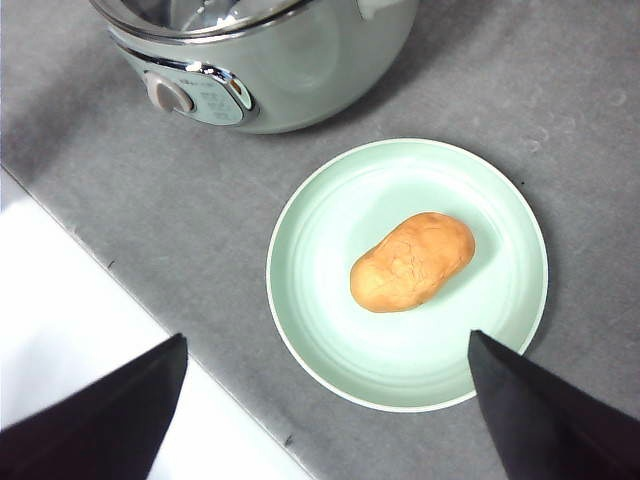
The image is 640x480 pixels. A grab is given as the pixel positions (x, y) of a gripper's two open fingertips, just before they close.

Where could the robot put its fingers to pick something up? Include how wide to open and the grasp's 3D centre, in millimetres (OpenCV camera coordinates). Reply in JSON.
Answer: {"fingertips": [[381, 230], [447, 310]], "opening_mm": 74, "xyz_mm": [60, 22, 324]}

